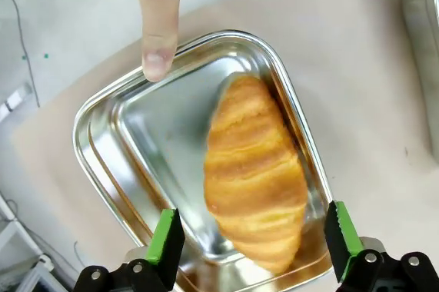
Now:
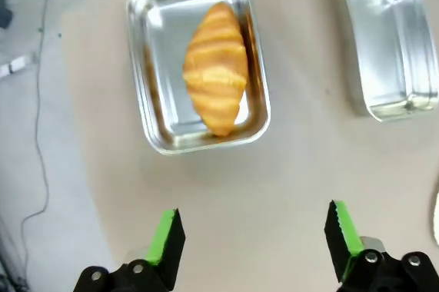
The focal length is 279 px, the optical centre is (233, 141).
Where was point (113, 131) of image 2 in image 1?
hidden
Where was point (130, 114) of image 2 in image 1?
hidden
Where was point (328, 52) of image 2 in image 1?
[409, 94]
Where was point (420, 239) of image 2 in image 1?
out of view
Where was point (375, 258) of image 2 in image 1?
on the gripper
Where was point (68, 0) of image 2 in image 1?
[42, 17]
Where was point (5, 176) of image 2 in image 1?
[43, 210]
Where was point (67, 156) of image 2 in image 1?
hidden
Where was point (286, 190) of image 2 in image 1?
hidden
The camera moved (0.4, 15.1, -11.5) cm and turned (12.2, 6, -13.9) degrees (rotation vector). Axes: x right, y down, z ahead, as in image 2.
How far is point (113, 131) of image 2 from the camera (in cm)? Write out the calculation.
Match in image 1: hidden, so can't triangulate
Estimated depth ≈ 32.0 cm
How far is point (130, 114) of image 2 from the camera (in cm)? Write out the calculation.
Match in image 1: hidden, so can't triangulate
Estimated depth ≈ 31.9 cm
